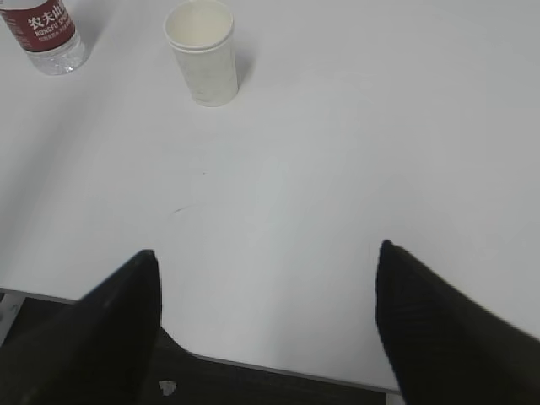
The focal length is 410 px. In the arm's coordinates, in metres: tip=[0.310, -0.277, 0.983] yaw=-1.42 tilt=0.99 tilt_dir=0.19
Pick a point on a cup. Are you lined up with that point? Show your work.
Cup: at (202, 53)
Where the gripper would land if it went straight down: (281, 380)
Offset right in the picture: about -0.065 m
Offset up in the picture: about 0.273 m
Picture right, in the arm's axes = (cos(yaw), sin(yaw)) = (cos(-1.42), sin(-1.42)) = (0.150, -0.989)
Picture up, in the arm's axes = (-sin(yaw), cos(yaw)) = (0.989, 0.150)
Move = offset right * picture right + offset up * picture up = -0.065 * (0.150, -0.989) + 0.273 * (0.989, 0.150) = (0.260, 0.105) m
New position = tip + move = (0.310, -0.277) + (0.260, 0.105) = (0.570, -0.172) m
Length of the move = sqrt(0.260^2 + 0.105^2) = 0.280 m
Lined up (within 0.02 m)? 0.280 >= 0.02, so no
